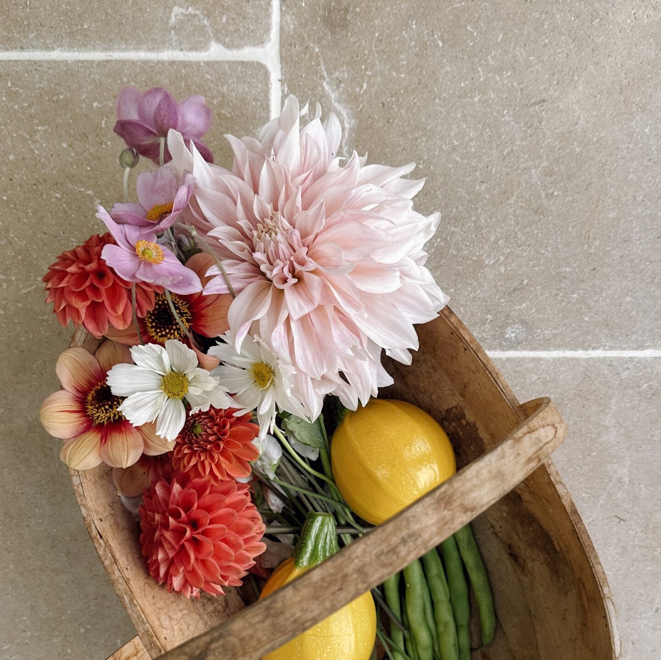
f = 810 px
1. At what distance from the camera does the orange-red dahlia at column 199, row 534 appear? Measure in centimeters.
Approx. 55.9 cm
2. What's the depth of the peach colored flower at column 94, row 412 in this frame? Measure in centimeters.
Approx. 55.7 cm
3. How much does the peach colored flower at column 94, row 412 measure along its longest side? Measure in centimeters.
Approx. 8.7 cm
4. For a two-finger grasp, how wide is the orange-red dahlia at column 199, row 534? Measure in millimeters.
Approx. 87 mm
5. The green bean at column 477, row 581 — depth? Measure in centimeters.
Approx. 70.5 cm
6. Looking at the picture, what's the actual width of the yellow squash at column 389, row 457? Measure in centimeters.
Approx. 9.4 cm
